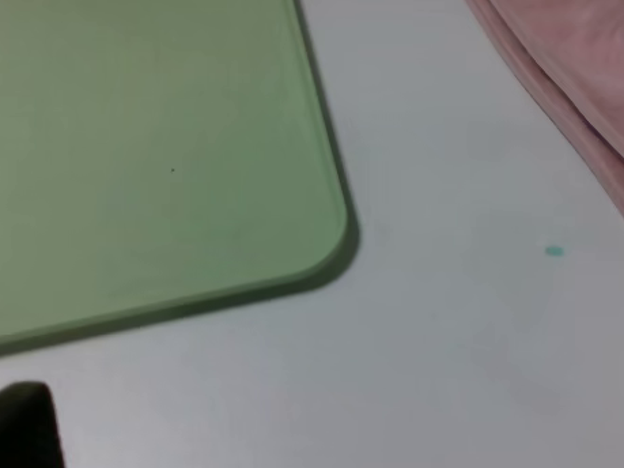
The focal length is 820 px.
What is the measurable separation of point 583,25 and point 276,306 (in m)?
0.237

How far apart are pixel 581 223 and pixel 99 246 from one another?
25.2 cm

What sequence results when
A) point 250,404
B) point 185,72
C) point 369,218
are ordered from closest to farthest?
point 250,404 < point 369,218 < point 185,72

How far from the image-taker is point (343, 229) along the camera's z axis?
16.78 inches

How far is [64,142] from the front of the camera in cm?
48.4

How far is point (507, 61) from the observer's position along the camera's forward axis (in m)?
0.487

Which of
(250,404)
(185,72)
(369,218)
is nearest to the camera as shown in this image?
(250,404)

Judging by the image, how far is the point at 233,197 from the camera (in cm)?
45.1

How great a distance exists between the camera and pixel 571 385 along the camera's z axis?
375mm

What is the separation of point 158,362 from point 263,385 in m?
0.053

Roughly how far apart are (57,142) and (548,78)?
0.280m

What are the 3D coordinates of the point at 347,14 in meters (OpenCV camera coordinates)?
(0.023, -0.140, 0.528)

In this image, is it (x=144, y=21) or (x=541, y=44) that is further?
(x=144, y=21)

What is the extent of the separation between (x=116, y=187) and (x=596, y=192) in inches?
10.25

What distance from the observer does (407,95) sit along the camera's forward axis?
1.589 feet

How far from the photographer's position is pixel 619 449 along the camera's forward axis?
1.170ft

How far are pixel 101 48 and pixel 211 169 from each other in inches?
4.87

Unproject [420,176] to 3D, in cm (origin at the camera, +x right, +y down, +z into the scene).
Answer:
(6.0, -3.2, 45.1)

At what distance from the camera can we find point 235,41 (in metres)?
0.519

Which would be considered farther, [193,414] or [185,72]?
[185,72]

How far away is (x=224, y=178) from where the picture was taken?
1.506ft

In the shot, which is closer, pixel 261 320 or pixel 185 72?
pixel 261 320

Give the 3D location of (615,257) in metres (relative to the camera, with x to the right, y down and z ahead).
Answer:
(0.153, 0.012, 0.408)
